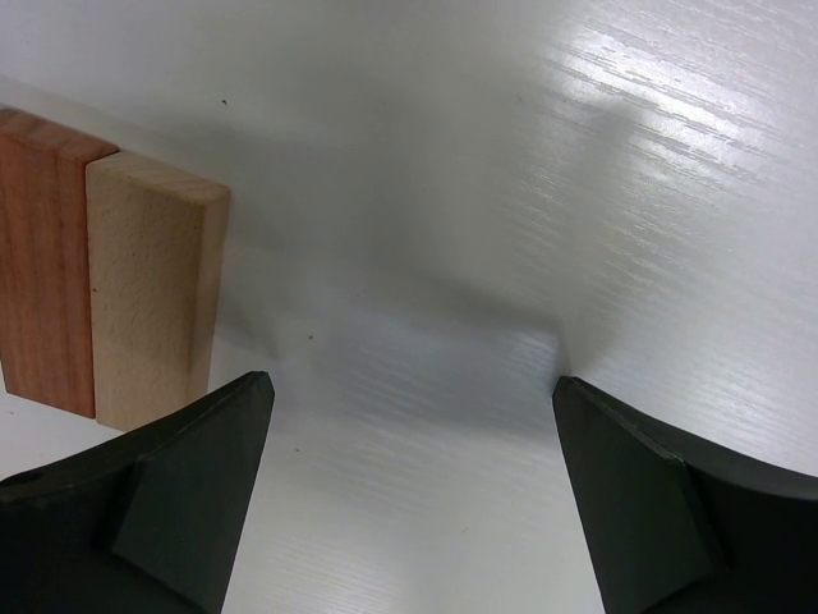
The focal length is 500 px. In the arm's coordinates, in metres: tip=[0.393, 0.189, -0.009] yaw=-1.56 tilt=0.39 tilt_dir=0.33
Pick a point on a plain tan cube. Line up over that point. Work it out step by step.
Plain tan cube: pixel (157, 218)
Going straight down, the gripper lands at: (411, 374)
Offset right in the picture ≈ -0.060 m
Offset up in the picture ≈ 0.052 m
Picture right, in the arm's axes = (cos(yaw), sin(yaw)) = (cos(-1.56), sin(-1.56)) = (0.011, -1.000)
Picture up, in the arm's axes = (-sin(yaw), cos(yaw)) = (1.000, 0.011)
Move = offset right × picture right + offset up × picture up = -0.060 × (0.011, -1.000) + 0.052 × (1.000, 0.011) = (0.051, 0.061) m
Target = tip + move = (0.393, 0.189) + (0.051, 0.061) = (0.444, 0.250) m
Length of the move = √(0.051² + 0.061²) = 0.080 m
Lined up already (within 0.02 m)? 0.080 ≥ 0.02, so no
